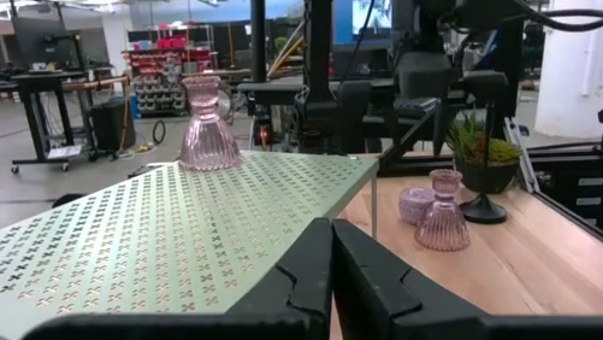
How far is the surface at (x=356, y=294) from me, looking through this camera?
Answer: 78 mm
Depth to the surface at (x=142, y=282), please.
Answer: 215 mm
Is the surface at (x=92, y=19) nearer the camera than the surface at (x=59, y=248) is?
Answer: nope
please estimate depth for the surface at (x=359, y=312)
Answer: 76 mm
